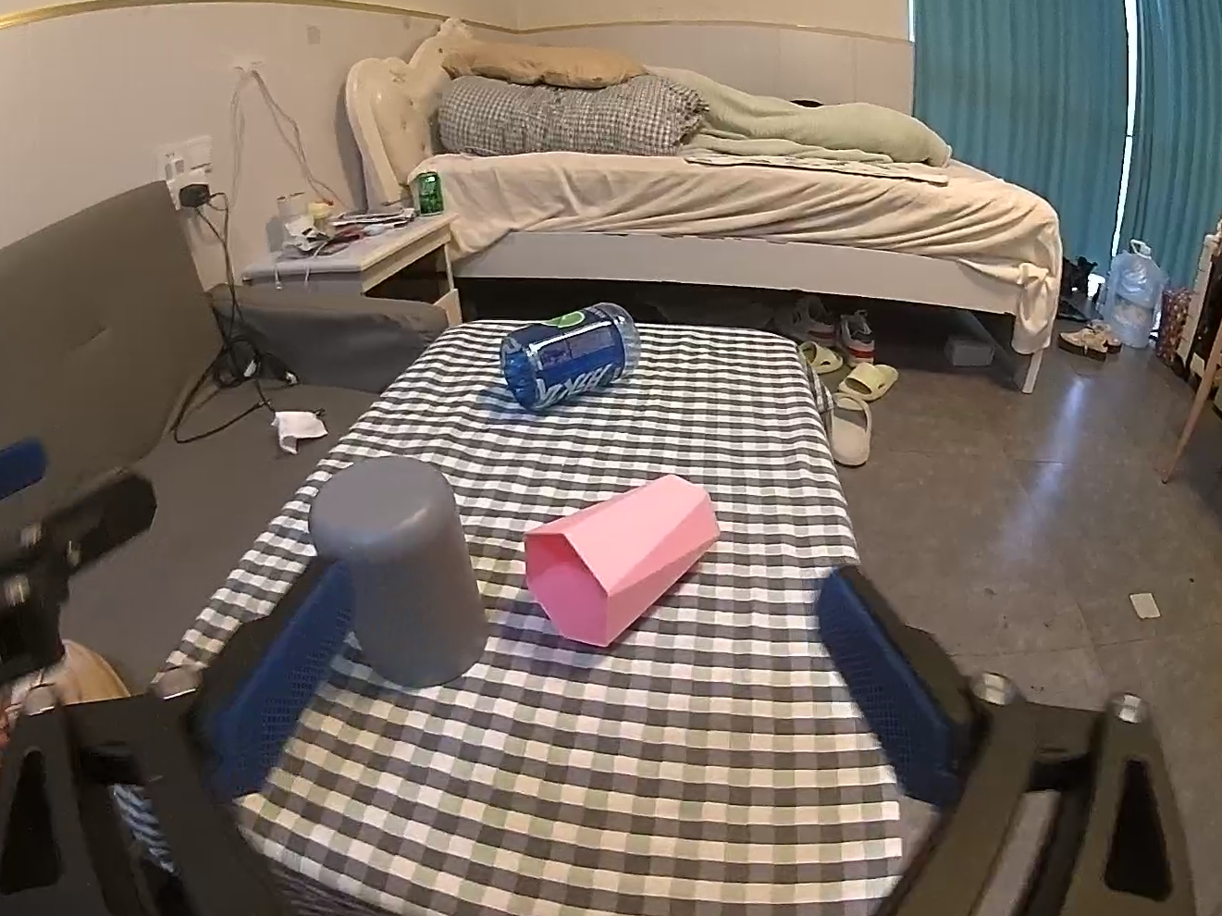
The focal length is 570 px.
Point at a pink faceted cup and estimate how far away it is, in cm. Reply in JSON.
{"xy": [621, 557], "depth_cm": 25.5}
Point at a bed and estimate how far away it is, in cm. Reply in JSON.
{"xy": [727, 215], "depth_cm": 141.4}
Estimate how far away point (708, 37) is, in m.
2.390
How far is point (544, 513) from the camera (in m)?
0.368
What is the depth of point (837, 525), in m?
0.337
